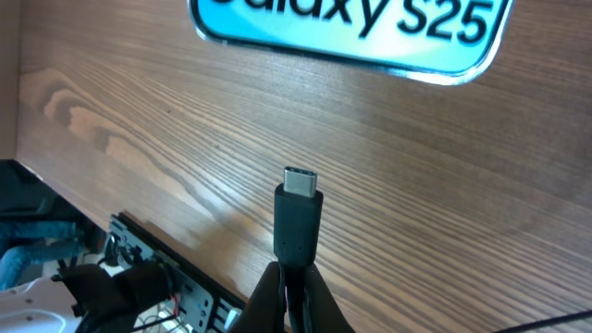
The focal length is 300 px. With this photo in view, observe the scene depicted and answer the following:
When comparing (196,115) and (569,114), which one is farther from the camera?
(196,115)

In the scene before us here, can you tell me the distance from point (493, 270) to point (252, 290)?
27.6 cm

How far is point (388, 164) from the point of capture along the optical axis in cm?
29.6

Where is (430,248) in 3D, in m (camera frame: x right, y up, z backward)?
(0.131, -0.079, -0.285)

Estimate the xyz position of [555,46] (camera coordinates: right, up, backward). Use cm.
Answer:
(20.2, 9.2, -22.9)

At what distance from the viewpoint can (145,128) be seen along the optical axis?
0.460 metres

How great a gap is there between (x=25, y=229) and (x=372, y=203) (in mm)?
1994

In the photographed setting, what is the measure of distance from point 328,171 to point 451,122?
0.127 meters

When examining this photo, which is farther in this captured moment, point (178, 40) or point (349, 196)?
point (178, 40)

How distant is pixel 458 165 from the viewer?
267 millimetres

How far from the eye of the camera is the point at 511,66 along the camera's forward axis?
242mm

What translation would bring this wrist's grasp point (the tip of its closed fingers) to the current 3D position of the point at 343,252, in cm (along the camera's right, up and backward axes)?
(5.5, -6.0, -23.2)

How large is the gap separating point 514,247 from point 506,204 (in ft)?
0.121

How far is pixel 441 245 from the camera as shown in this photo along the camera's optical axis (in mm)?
280

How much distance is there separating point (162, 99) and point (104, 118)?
148mm

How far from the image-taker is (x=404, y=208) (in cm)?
29.2

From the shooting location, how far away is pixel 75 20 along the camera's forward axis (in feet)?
1.711

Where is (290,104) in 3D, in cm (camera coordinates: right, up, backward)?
(-0.2, 7.0, -33.9)

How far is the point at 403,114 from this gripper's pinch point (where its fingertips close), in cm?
23.3

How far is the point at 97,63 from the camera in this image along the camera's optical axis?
19.79 inches

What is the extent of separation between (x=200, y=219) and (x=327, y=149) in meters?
0.218

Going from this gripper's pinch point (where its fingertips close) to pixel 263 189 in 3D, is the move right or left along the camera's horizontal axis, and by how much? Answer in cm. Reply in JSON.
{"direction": "left", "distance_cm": 3.6}

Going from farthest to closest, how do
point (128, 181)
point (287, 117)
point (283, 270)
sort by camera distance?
point (128, 181)
point (287, 117)
point (283, 270)

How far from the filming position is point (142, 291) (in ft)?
1.250

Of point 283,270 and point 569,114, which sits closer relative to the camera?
point 283,270

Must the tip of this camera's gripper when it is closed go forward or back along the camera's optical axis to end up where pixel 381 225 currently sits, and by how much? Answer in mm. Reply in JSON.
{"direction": "forward", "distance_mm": 210}

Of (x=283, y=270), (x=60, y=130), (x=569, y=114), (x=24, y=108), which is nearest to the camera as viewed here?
(x=283, y=270)
